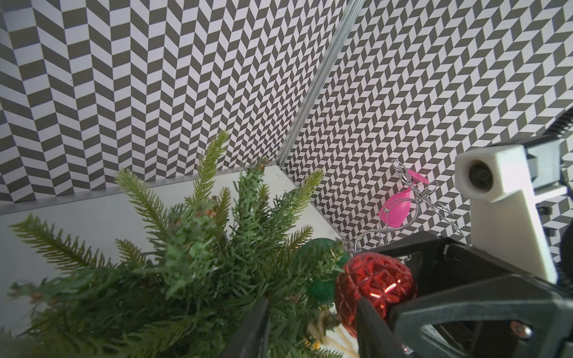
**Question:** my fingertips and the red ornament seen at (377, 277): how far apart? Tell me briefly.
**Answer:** Distance from the fingertips to the red ornament: 5.2 centimeters.

